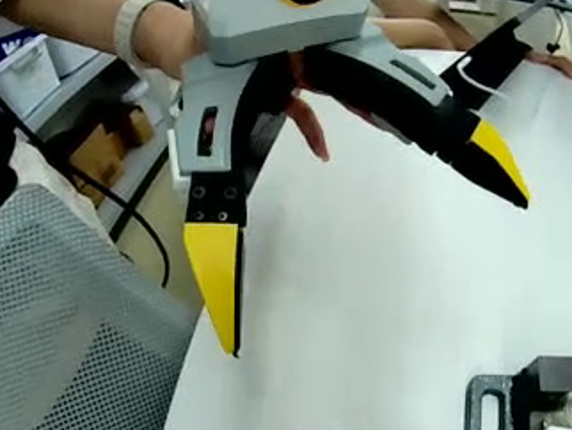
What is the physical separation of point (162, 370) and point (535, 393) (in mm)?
243

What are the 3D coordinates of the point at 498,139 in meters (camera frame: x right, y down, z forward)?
(0.106, -0.043, 0.169)

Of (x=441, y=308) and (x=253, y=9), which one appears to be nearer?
(x=253, y=9)

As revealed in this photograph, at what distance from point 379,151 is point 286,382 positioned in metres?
0.232

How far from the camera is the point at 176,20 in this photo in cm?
21.4

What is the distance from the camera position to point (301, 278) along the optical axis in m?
0.264

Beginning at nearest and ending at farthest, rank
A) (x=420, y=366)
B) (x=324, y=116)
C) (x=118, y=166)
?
(x=420, y=366) < (x=324, y=116) < (x=118, y=166)

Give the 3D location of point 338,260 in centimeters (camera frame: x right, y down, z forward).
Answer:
(3.8, 3.3, 26.8)

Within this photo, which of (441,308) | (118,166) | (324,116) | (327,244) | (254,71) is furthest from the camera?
(118,166)

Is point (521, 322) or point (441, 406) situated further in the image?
point (521, 322)

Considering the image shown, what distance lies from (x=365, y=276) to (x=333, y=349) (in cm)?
5.8

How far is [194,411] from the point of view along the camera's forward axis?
0.687 feet

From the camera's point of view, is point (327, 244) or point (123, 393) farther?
point (327, 244)

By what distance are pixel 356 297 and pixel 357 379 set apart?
5.8 centimetres

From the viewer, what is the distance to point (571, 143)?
315mm

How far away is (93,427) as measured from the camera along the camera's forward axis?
20.0cm

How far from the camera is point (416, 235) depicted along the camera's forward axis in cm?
26.9

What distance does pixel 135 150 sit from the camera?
171.1cm

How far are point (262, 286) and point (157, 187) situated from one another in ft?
5.115

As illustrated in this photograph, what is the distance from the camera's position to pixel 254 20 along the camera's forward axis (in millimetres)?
142

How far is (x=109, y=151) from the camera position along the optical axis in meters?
1.477

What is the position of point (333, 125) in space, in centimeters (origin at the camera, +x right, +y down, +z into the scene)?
(4.9, -9.8, 40.0)

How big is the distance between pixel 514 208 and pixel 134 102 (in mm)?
1755
